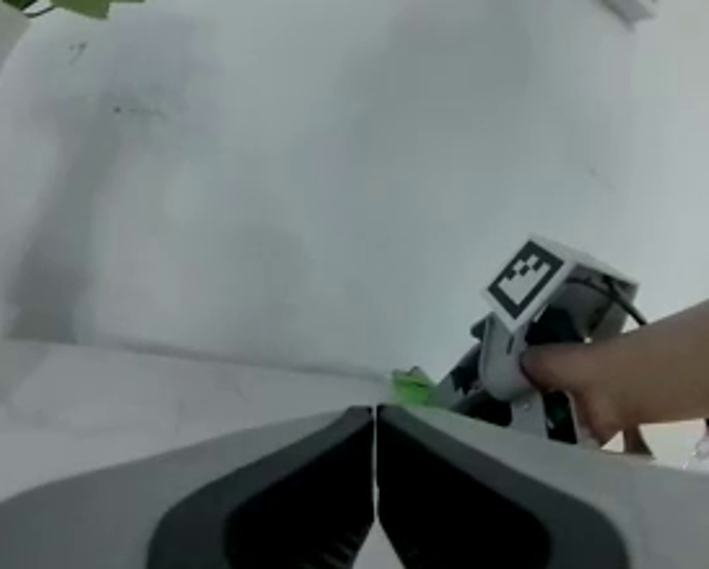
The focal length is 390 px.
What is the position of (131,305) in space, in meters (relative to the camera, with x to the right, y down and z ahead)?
(-0.210, 0.024, 0.349)

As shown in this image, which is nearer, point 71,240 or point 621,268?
point 71,240

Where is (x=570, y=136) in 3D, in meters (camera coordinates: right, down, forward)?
(0.260, -0.172, 0.409)

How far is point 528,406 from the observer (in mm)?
239

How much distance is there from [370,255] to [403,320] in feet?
0.27

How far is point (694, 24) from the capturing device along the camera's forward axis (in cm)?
41.2

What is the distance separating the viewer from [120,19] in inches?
10.58

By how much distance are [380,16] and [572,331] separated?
12.86 inches

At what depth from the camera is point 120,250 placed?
0.33m

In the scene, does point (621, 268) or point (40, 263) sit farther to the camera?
point (621, 268)

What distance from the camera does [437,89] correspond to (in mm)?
356

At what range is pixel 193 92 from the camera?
306mm

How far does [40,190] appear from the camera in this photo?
0.30 metres

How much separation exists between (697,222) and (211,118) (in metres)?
0.73

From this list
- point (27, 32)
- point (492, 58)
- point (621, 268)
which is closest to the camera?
point (27, 32)

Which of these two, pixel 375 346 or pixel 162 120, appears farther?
pixel 375 346

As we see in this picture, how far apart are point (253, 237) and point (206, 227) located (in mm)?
44

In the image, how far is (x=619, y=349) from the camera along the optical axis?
0.21 meters

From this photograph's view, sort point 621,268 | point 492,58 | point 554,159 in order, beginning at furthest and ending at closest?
point 621,268, point 554,159, point 492,58

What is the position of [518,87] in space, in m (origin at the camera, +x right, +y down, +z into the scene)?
(0.181, -0.214, 0.375)

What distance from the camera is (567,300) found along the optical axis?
10.14 inches

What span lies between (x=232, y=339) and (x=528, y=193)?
1.169 feet

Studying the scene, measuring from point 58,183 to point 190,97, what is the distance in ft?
0.47
